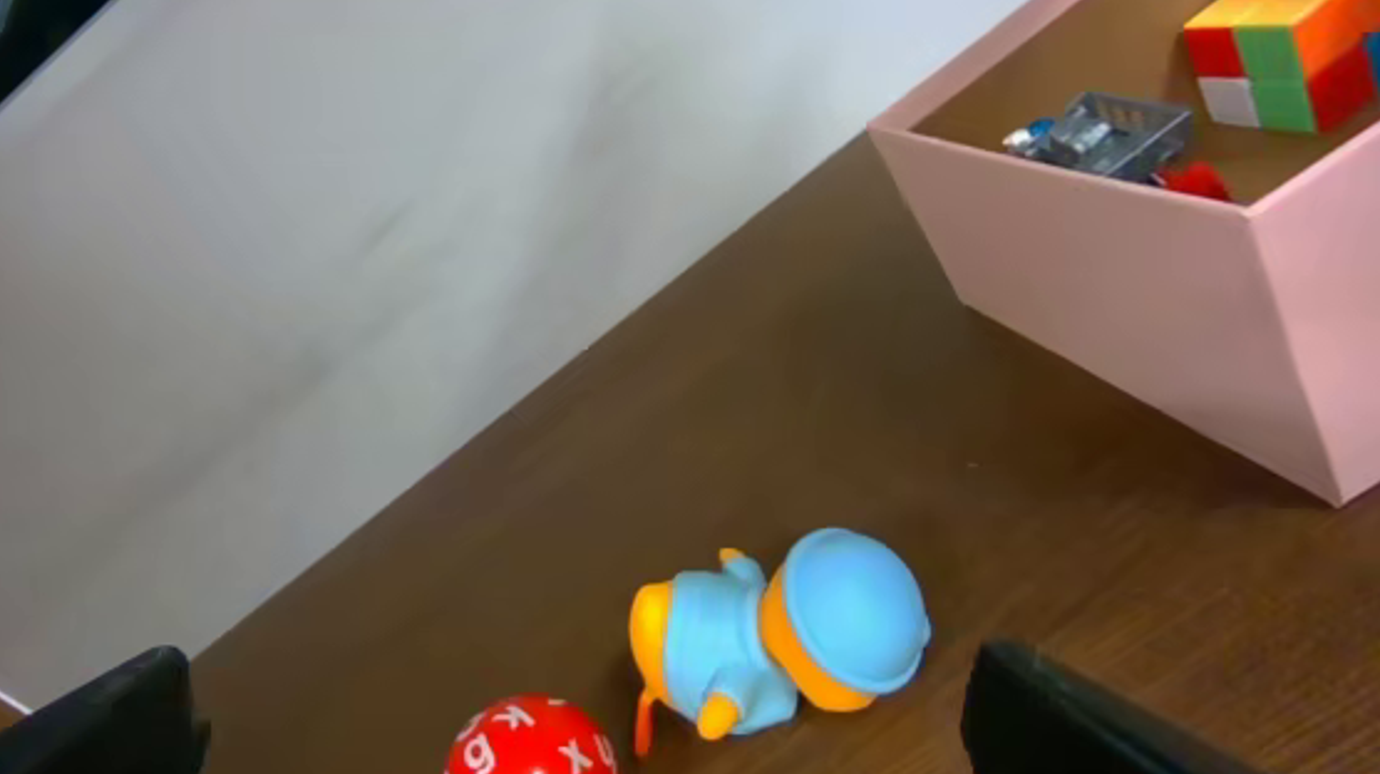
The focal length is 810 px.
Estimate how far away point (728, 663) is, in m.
0.276
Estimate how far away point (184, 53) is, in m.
0.516
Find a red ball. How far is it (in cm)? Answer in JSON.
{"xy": [529, 770], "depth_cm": 26.5}
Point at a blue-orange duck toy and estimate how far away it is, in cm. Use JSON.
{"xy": [745, 638], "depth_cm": 27.7}
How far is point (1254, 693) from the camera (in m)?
0.204
